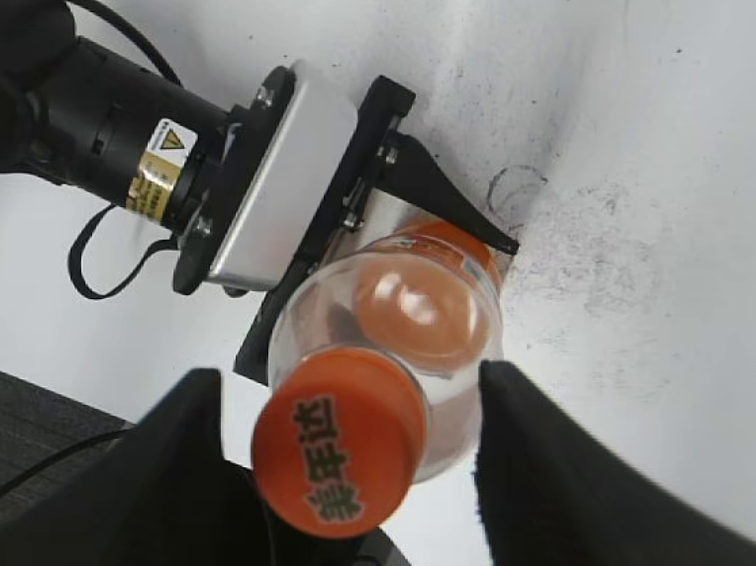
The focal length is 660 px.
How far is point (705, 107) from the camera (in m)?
0.303
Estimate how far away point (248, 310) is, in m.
0.364
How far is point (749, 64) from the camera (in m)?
0.296
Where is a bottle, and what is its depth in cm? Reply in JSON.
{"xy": [382, 339], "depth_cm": 14.6}
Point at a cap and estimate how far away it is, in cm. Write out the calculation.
Pixel: (340, 433)
Edge pixels: (288, 522), (394, 362)
Size in pixels = √((394 − 288)² + (522 − 362)²) = 192 px
Actual size ≈ 3.1 cm
Distance from the camera = focal length × actual size ÷ size in pixels = 660 × 3.1 ÷ 192 = 10.7 cm
